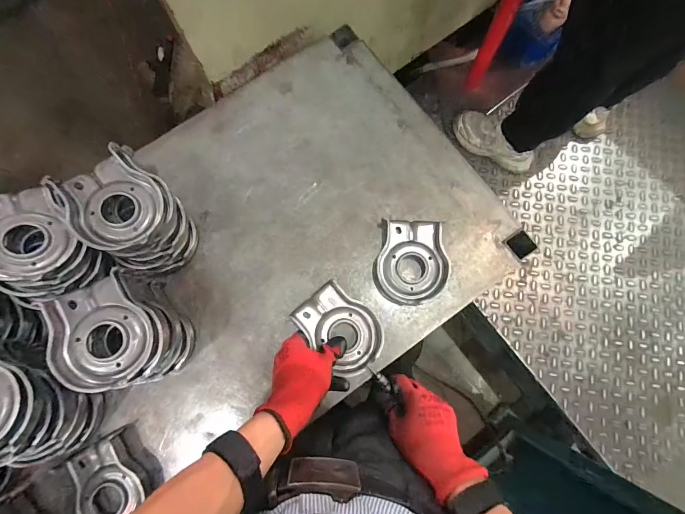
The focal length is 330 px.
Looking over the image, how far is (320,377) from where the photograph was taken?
375mm

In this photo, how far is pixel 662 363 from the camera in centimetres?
87.4

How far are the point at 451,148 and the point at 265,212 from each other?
316 mm

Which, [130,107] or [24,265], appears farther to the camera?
[130,107]

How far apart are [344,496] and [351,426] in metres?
0.13

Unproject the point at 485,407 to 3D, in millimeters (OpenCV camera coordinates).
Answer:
(509, 536, 1166)

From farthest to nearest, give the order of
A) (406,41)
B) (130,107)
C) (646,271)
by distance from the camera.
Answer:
(130,107) > (646,271) > (406,41)

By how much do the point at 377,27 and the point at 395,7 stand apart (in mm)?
54

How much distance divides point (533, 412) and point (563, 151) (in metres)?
0.82

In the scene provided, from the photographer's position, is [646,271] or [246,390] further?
[646,271]

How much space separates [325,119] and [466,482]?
20.98 inches

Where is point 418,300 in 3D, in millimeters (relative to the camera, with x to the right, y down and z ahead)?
(108, 62, 468)

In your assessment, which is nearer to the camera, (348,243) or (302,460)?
(302,460)

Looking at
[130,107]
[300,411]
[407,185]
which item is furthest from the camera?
[130,107]

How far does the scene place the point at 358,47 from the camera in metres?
0.56

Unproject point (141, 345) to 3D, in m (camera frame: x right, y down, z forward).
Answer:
(-0.235, 0.104, 0.383)

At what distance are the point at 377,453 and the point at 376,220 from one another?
1.018 feet

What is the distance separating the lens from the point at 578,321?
908 millimetres

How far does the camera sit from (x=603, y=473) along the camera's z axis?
0.70 metres

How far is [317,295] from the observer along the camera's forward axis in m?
0.47

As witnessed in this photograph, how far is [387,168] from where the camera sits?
525mm

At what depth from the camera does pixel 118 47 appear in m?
1.28

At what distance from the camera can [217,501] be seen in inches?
9.97
